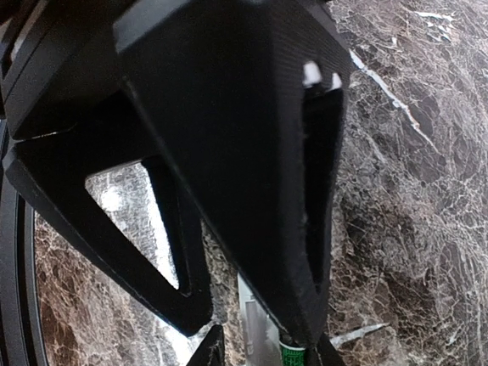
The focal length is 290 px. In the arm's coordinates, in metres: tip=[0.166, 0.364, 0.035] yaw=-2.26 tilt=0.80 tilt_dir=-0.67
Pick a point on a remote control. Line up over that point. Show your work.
Remote control: at (255, 329)
Spot straight below the gripper: (265, 334)
Error right in the picture ≈ -0.003 m
Error up in the picture ≈ 0.002 m
Picture right, in the arm's axes = (cos(yaw), sin(yaw)) = (cos(-2.26), sin(-2.26)) = (-0.636, -0.772)
Picture up, in the arm's axes = (-sin(yaw), cos(yaw)) = (0.772, -0.636)
Move = error right × picture right + error up × picture up = -0.003 × (-0.636, -0.772) + 0.002 × (0.772, -0.636) = (0.003, 0.001) m
New position = tip + move = (0.166, 0.364) + (0.003, 0.001) = (0.169, 0.365) m
Length of the move = √(0.003² + 0.001²) = 0.003 m
Lined up already (within 0.02 m)? 0.003 < 0.02, so yes
